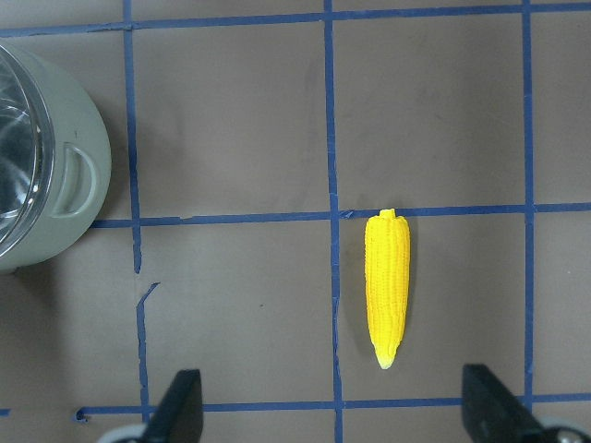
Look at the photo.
Q: how far are the fingertips from the lid? Roughly is fine. -> Close to 39 cm.
